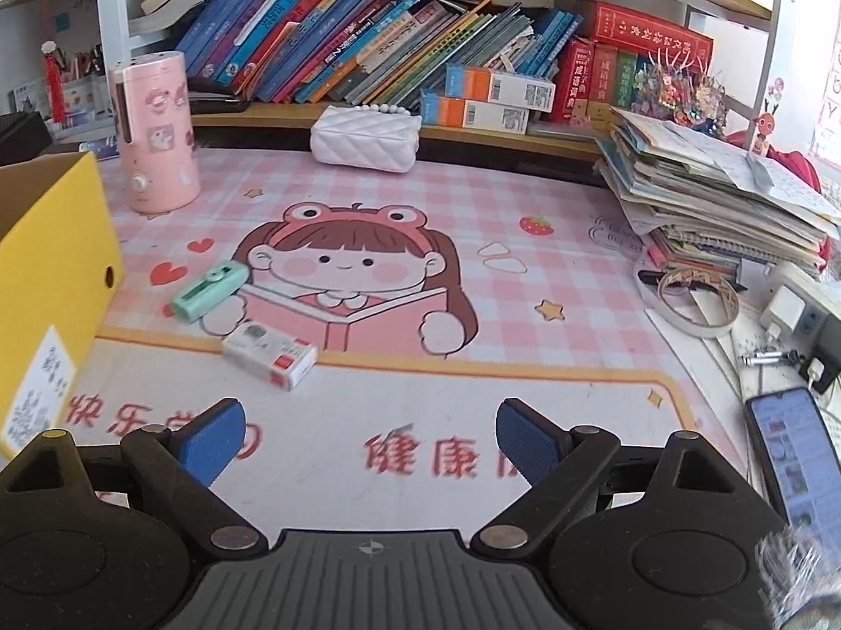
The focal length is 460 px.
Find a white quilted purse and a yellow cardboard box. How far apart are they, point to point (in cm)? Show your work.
White quilted purse: at (364, 138), depth ≈ 50.2 cm
Yellow cardboard box: at (48, 269), depth ≈ 24.0 cm
Offset across the image ≈ 25.8 cm
Depth offset = 50.2 - 24.0 = 26.2 cm
Straight-line distance = √(offset across the image² + depth offset²) = √(25.8² + 26.2²) = 36.8 cm
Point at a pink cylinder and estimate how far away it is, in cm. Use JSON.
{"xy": [155, 135], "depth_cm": 40.0}
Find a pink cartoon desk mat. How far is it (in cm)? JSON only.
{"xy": [538, 281], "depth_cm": 37.9}
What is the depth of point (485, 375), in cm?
29.6
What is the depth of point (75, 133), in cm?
67.6
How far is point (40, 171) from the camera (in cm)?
28.9
